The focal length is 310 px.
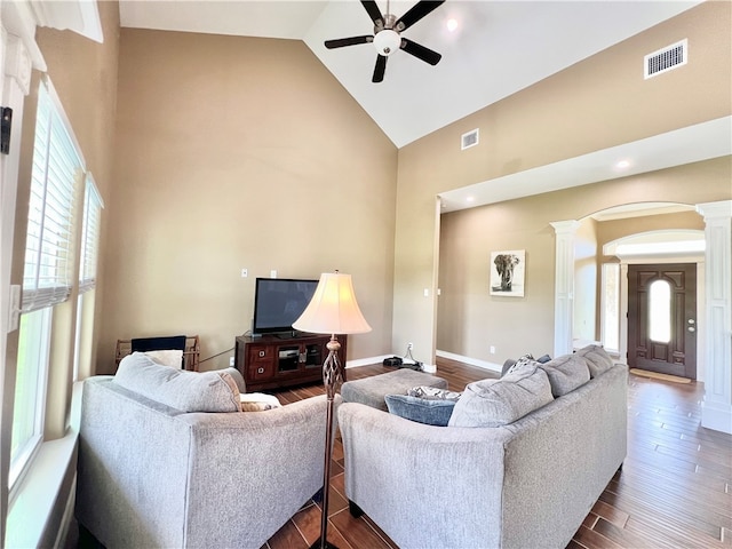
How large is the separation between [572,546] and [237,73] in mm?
5252

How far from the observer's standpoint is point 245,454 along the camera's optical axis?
1.26m

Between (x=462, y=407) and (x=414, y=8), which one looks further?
(x=414, y=8)

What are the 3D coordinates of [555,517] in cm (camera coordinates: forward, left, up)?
(139, -86, -110)

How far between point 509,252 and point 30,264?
203 inches

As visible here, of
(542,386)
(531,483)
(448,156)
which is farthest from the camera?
(448,156)

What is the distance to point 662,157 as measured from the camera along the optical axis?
125 inches

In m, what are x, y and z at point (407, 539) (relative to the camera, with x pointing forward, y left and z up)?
(1.41, -0.19, -1.22)

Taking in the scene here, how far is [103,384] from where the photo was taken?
1502 mm

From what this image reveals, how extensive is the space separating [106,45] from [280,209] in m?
2.17

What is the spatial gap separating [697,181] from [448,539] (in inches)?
169

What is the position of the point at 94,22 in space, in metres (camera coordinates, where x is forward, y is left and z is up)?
(1.05, 0.93, 0.86)

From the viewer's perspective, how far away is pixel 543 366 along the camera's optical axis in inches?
67.6

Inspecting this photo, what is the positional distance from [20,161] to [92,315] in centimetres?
207

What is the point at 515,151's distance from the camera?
3.74 meters

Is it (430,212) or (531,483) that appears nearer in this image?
(531,483)

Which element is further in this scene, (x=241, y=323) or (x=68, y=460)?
(x=241, y=323)

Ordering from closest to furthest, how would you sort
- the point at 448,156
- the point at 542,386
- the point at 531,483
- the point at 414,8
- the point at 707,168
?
the point at 531,483 → the point at 542,386 → the point at 414,8 → the point at 707,168 → the point at 448,156

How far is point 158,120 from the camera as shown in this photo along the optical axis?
3383mm

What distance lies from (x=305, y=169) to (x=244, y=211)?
1085 millimetres

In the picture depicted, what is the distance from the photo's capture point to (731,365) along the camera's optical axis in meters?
2.91

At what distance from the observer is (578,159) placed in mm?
3299

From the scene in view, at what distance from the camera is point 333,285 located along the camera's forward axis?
159cm
